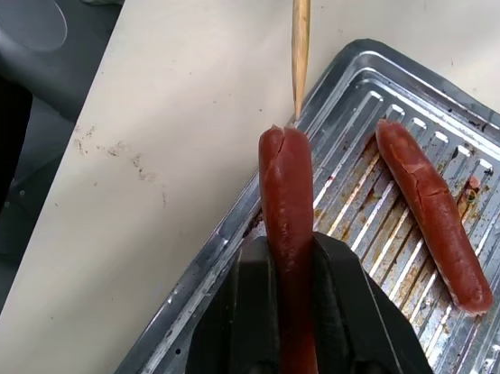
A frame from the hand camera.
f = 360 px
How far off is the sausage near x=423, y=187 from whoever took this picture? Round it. Estimated at 16 cm.
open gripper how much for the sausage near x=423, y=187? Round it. That'd be about 2 cm.
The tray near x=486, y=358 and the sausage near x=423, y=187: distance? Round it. It comes to 8 cm.
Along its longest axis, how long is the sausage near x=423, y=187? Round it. Looks like 9 cm.
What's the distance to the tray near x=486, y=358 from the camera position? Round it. About 16 cm from the camera.
